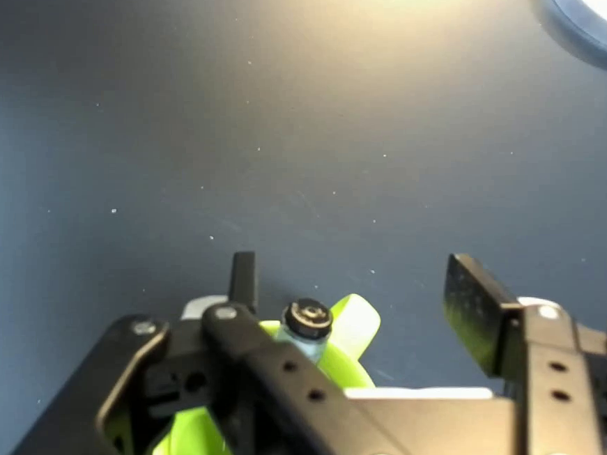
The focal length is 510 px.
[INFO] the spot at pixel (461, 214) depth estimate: 35.3 cm
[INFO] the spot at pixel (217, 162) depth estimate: 32.1 cm
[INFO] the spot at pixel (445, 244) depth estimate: 34.1 cm
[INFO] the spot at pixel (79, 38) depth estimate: 32.8 cm
